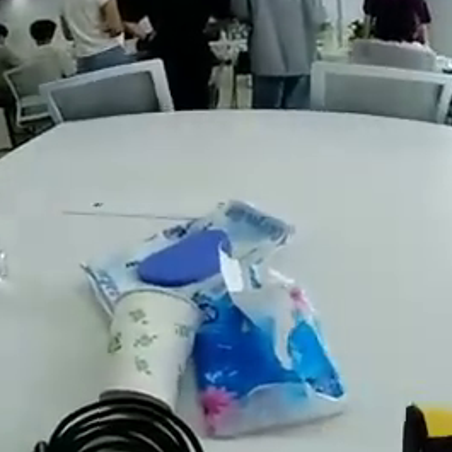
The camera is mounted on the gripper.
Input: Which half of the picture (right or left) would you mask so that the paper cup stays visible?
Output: right
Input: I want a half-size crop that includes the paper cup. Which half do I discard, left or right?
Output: right
